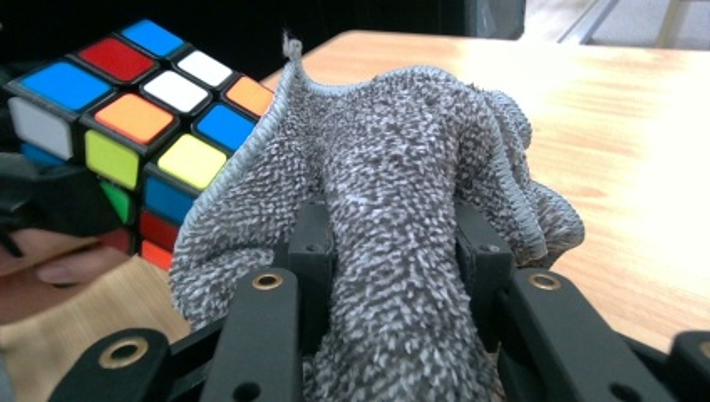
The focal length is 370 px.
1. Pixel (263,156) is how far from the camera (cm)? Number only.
10.4
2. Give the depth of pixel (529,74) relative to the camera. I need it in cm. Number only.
40.4
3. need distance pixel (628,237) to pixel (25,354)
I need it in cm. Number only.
43.1
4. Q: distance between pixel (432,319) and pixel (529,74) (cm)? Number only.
41.6
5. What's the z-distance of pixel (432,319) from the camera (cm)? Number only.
6.6
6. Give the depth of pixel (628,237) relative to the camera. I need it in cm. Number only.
23.1
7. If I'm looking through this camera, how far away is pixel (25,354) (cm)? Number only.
27.0
